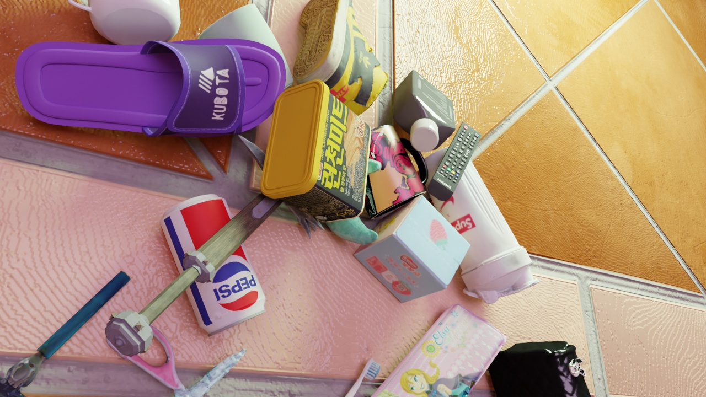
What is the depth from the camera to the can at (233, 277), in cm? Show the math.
Opposite edges: (187, 199), (238, 324)
Physical span across the view ≈ 13.9 cm
Span in the image = √((238 − 187)² + (324 − 199)²) = 135 px
Focal length ≈ 510 px
Distance = focal length × physical span ÷ span in the image = 510 × 13.9 ÷ 135 = 52.5 cm
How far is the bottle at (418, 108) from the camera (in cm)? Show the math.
Opposite edges: (394, 90), (448, 137)
Physical span across the view ≈ 10.1 cm
Span in the image = √((448 − 394)² + (137 − 90)²) = 72 px
Distance = focal length × physical span ÷ span in the image = 510 × 10.1 ÷ 72 = 71.5 cm
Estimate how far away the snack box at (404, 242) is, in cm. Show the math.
Opposite edges: (381, 220), (447, 287)
Physical span across the view ≈ 11.8 cm
Span in the image = √((447 − 381)² + (287 − 220)²) = 94 px
Distance = focal length × physical span ÷ span in the image = 510 × 11.8 ÷ 94 = 64.0 cm
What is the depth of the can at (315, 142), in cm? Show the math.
Opposite edges: (318, 80), (318, 219)
Physical span across the view ≈ 15.8 cm
Span in the image = 219 − 80 = 139 px
Distance = focal length × physical span ÷ span in the image = 510 × 15.8 ÷ 139 = 58.0 cm
